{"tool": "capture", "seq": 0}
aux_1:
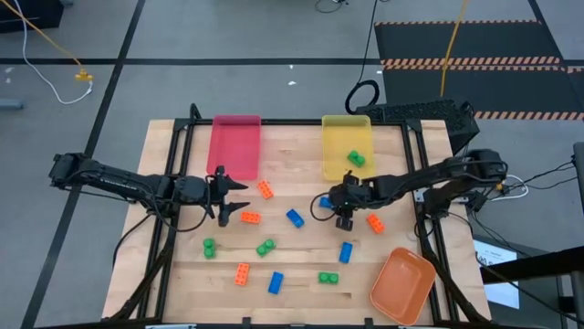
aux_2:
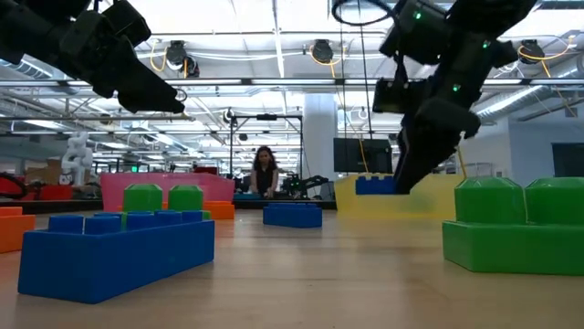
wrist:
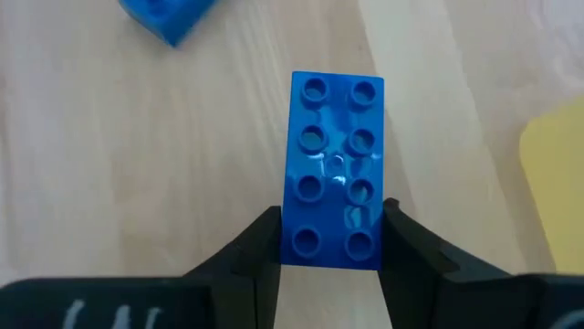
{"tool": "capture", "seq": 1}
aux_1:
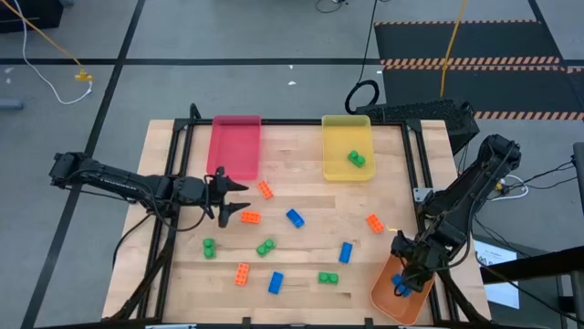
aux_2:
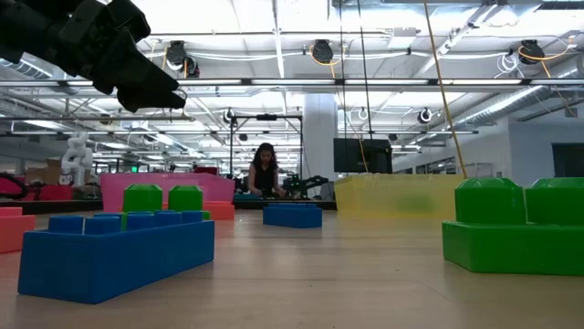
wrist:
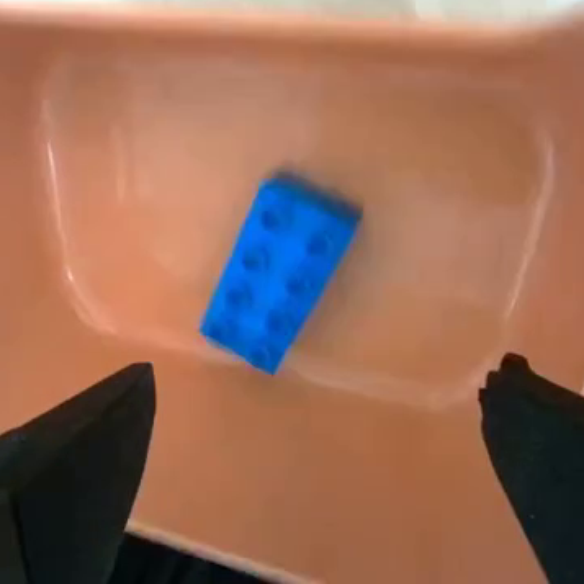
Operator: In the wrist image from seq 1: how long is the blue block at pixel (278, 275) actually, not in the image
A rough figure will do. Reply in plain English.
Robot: Roughly 6 centimeters.
